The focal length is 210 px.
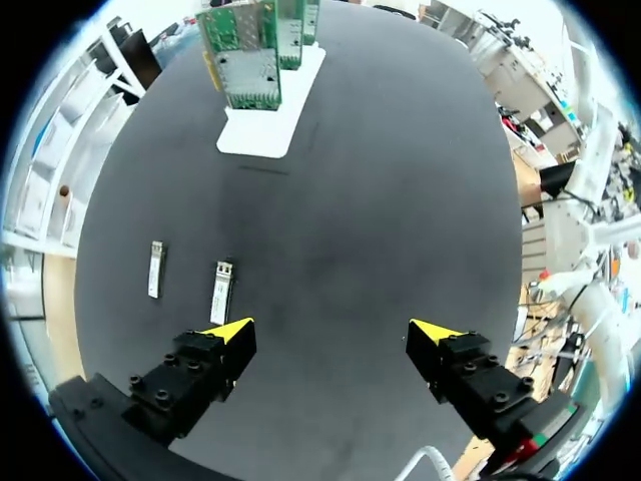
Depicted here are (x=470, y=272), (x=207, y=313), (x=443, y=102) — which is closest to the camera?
(x=207, y=313)

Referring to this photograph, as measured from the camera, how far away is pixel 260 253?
182 millimetres

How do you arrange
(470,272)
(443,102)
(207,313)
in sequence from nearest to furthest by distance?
(207,313) → (470,272) → (443,102)

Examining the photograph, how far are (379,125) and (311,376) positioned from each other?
0.280m

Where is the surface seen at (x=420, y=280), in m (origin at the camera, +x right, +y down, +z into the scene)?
(0.089, 0.035, 0.195)

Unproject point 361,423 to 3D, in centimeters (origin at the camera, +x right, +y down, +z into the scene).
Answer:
(3.3, 19.1, 16.4)

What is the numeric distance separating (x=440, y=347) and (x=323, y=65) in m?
0.350

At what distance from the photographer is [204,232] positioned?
0.178 meters

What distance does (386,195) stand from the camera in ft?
0.670

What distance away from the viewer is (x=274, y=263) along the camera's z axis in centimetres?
18.2

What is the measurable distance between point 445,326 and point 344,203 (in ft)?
0.550

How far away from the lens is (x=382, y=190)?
8.06 inches

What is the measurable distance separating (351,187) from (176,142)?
223 mm

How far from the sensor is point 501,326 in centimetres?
19.9

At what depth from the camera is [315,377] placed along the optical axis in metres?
0.170

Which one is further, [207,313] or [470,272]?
[470,272]

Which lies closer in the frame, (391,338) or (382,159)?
(391,338)

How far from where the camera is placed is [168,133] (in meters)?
0.187

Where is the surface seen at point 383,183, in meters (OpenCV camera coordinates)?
(0.054, -0.063, 0.206)

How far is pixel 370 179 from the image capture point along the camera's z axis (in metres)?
0.205

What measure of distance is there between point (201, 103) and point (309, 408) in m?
0.388

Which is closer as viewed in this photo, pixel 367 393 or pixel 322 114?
pixel 367 393

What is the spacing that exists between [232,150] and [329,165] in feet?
0.345
